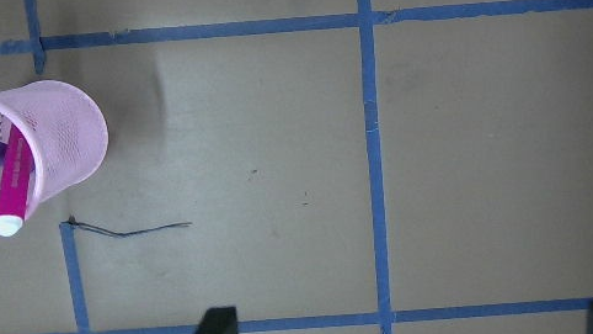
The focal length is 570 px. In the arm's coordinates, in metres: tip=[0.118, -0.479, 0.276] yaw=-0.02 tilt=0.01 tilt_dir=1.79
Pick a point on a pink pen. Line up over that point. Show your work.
Pink pen: pixel (17, 160)
Spot straight below the gripper: (383, 147)
Gap right in the picture ≈ -0.237 m
Gap up in the picture ≈ 0.009 m (measured parallel to the ground, though from here the point appears below the landing spot)
Picture right, in the arm's axes = (cos(yaw), sin(yaw)) = (cos(-0.02), sin(-0.02)) = (1.000, -0.020)
Picture up, in the arm's axes = (-sin(yaw), cos(yaw)) = (0.020, 1.000)
Move = gap right × picture right + gap up × picture up = -0.237 × (1.000, -0.020) + 0.009 × (0.020, 1.000) = (-0.237, 0.014) m
Target = tip + move = (0.118, -0.479) + (-0.237, 0.014) = (-0.119, -0.465) m
Length of the move = √((-0.237)² + 0.014²) = 0.237 m
Already lined up (within 0.02 m)? 0.237 ≥ 0.02, so no
